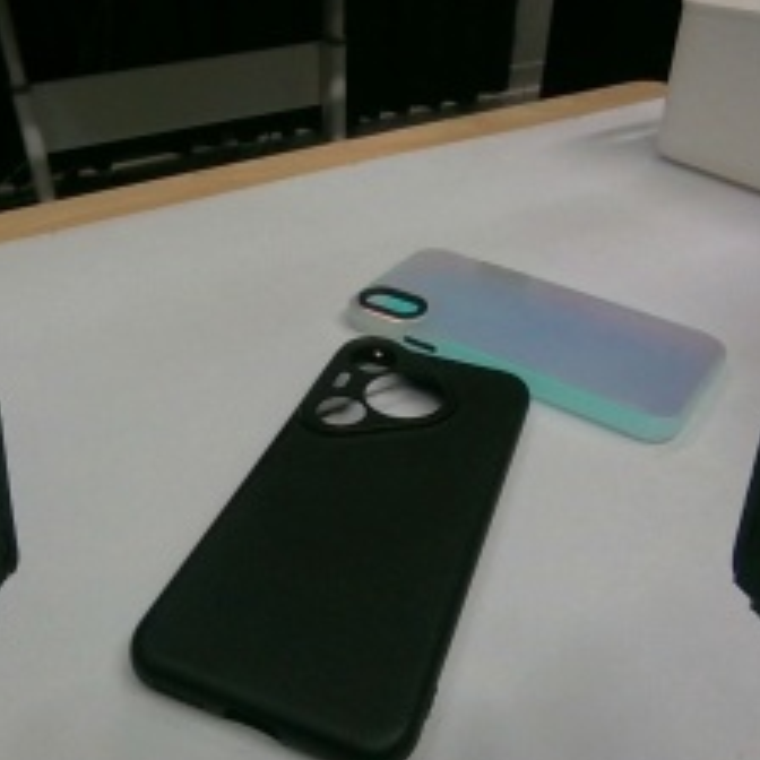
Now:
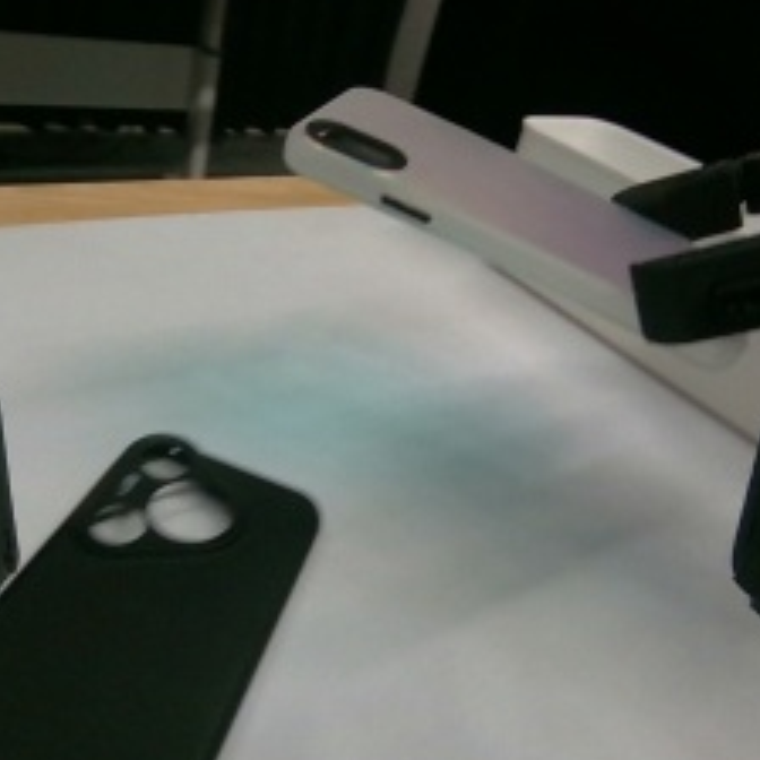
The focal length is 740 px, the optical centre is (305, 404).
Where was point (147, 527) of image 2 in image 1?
[368, 410]
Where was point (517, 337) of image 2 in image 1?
[707, 219]
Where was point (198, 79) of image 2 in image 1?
[327, 71]
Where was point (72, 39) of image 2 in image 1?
[207, 59]
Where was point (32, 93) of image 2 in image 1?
[177, 118]
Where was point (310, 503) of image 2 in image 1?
[519, 379]
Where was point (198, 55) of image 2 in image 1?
[324, 48]
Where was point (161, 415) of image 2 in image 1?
[359, 327]
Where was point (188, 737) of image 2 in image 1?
[438, 569]
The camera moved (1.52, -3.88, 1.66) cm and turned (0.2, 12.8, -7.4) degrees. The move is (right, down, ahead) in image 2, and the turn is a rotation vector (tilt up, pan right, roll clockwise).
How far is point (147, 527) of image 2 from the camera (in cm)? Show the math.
Match in image 1: (368, 410)
Lens distortion: small
Without the rotation = (368, 410) rotated by (-0.2, -12.8, 7.4) degrees = (201, 410)
Disparity in y = 410 - 527 = -117 px
Pixels from centre = 410 - 404 = 6 px
Depth = (focal length * move down - pixels from centre * move ahead) / disparity = (740 * (-3.88) - 6 * 1.66) / (-117) = (-2871.2 - 9.96) / (-117) = -2881.16 / (-117) = 24.6 cm
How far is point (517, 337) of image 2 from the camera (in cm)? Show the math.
Match in image 1: (707, 219)
Lens distortion: small
Without the rotation = (707, 219) rotated by (-0.2, -12.8, 7.4) degrees = (531, 277)
Disparity in y = 277 - 337 = -60 px
Pixels from centre = 277 - 404 = -127 px
Depth = (focal length * move down - pixels from centre * move ahead) / disparity = (740 * (-3.88) - (-127) * 1.66) / (-60) = (-2871.2 - (-210.82)) / (-60) = -2660.38 / (-60) = 44.3 cm
